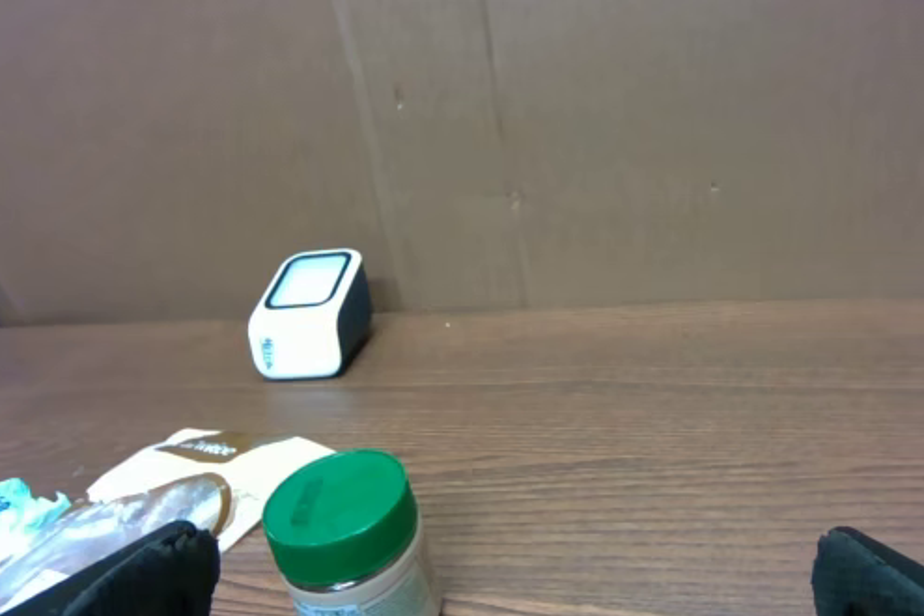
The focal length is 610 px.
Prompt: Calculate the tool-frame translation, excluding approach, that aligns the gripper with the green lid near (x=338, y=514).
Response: left by 8.3 cm / down by 11.0 cm

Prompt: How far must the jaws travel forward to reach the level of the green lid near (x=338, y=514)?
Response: around 13.4 cm

